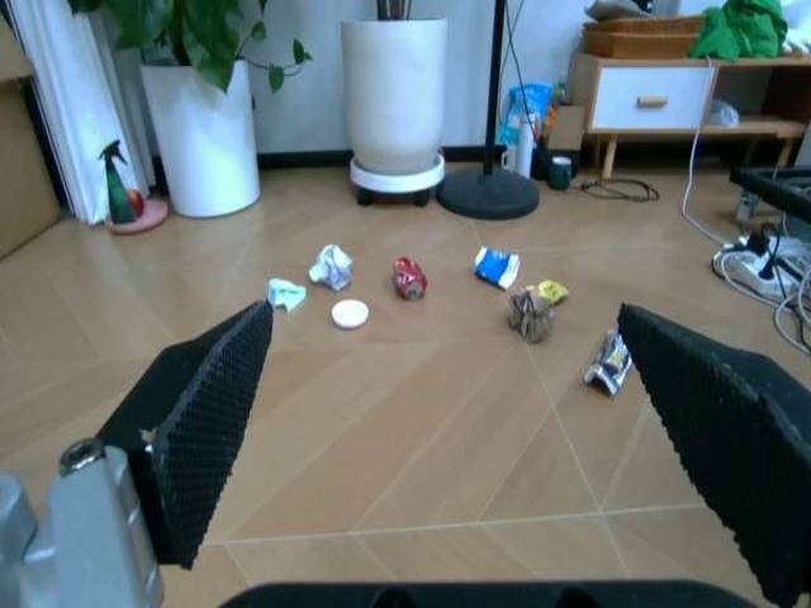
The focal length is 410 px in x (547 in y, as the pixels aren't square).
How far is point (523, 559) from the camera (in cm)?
60.2
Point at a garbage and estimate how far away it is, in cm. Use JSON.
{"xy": [331, 269], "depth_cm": 113.7}
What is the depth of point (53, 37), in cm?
130.4
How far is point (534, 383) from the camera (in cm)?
87.5
